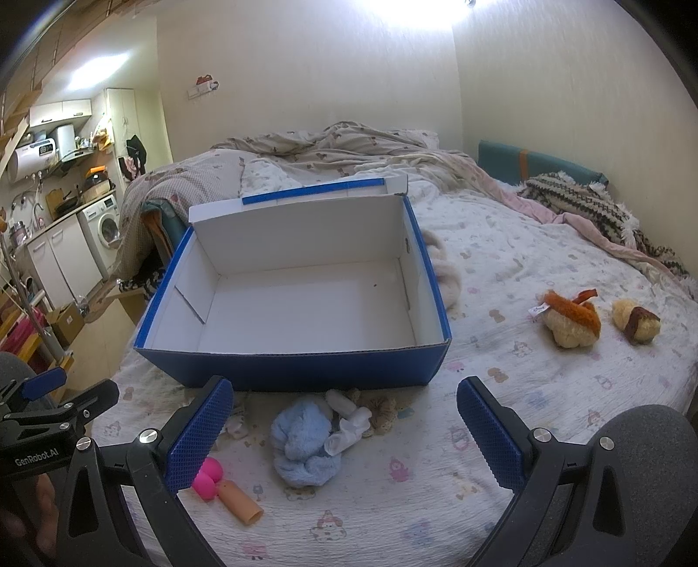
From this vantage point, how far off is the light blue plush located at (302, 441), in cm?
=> 20.5 centimetres from the camera.
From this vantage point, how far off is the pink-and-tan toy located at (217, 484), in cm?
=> 20.1 centimetres from the camera.
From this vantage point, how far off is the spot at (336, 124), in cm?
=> 141.5 centimetres from the camera.
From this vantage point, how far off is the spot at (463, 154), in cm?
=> 118.7 centimetres from the camera.
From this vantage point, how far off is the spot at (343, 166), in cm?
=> 133.4 centimetres from the camera.
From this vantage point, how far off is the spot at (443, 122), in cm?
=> 149.8 centimetres from the camera.
